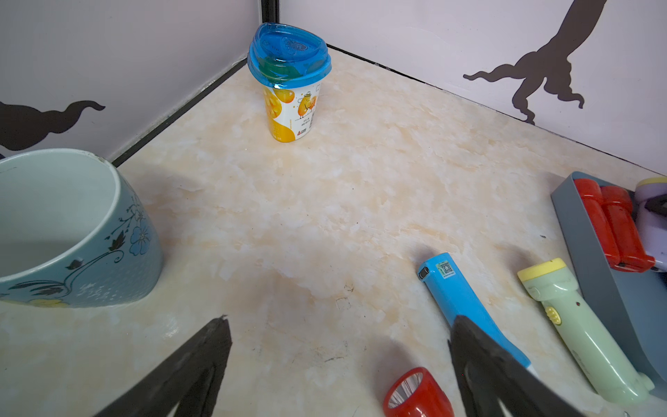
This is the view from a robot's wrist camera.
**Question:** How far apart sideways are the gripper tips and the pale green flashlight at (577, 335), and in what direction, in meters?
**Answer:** right by 0.237 meters

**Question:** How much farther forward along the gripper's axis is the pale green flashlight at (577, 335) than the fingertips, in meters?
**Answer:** around 0.085 meters

